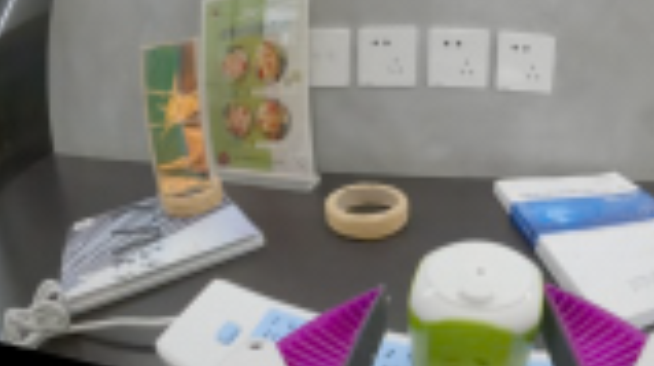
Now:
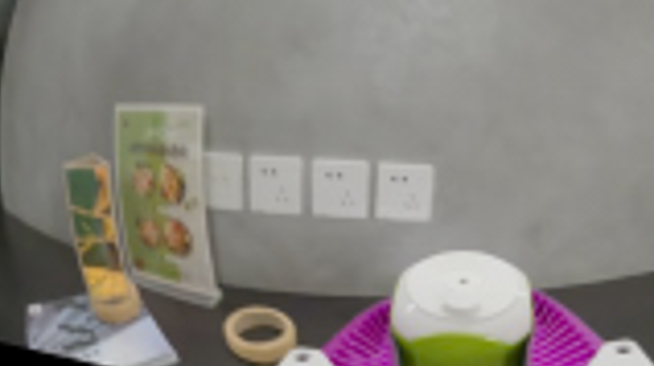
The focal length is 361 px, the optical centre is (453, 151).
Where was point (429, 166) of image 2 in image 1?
[551, 37]
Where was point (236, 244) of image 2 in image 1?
[340, 125]
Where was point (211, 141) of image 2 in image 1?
[315, 18]
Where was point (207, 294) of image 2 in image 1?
[304, 179]
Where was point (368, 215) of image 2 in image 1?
[488, 85]
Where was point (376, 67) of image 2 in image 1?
out of view
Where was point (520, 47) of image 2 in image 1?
out of view
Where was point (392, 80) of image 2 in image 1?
out of view
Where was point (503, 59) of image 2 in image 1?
out of view
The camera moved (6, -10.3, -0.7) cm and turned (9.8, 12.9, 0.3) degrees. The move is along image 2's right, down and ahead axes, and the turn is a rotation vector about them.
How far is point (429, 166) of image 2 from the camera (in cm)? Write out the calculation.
In image 1: (551, 37)
Lens distortion: too large to triangulate
Depth by eye ≈ 55.8 cm
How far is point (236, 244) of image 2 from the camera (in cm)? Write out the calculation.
In image 1: (340, 125)
Lens distortion: too large to triangulate
Depth by eye ≈ 49.6 cm
